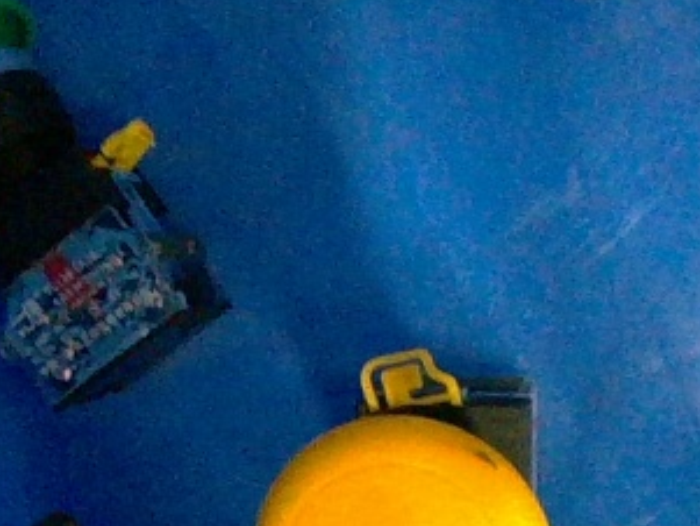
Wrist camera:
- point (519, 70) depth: 18cm
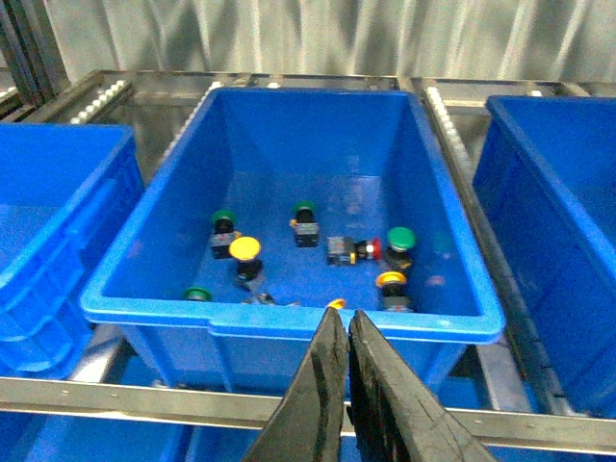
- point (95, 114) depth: 92cm
